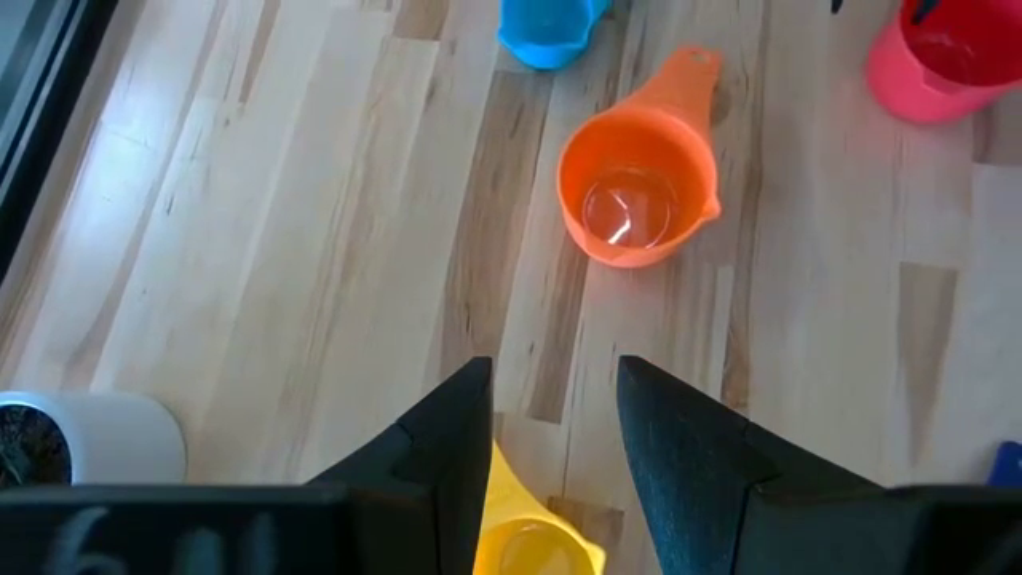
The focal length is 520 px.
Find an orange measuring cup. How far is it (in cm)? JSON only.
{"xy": [636, 173], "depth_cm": 33.2}
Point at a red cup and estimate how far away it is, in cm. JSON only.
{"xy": [920, 72], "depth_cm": 28.7}
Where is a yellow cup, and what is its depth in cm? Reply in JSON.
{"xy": [530, 542], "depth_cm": 28.2}
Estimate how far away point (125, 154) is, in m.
0.383
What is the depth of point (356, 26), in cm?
38.8
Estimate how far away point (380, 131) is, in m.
0.365
